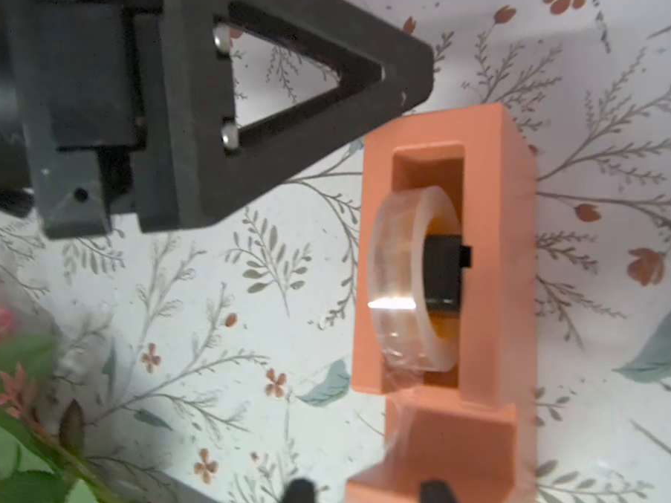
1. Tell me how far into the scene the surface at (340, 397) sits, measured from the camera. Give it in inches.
Roughly 8.4 inches
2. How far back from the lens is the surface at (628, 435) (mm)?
Roughly 157 millimeters
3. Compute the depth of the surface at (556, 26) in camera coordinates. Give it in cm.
Roughly 18.2 centimeters
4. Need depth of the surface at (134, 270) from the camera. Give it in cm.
Roughly 29.4 centimeters
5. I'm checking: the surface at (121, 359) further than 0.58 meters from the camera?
Nope
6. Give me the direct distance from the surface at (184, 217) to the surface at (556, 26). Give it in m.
Roughly 0.155 meters
